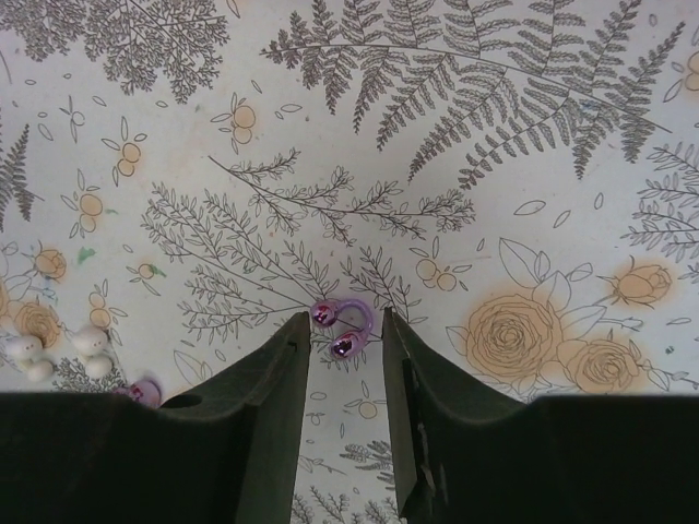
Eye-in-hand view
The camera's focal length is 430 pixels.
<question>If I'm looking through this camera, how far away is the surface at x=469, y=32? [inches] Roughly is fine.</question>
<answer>Approximately 7 inches.</answer>
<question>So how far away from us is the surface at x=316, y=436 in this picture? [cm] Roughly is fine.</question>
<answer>Approximately 22 centimeters.</answer>
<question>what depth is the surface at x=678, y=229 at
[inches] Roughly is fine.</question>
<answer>Approximately 7 inches.</answer>
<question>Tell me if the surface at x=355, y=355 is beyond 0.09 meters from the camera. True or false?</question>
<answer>True.</answer>
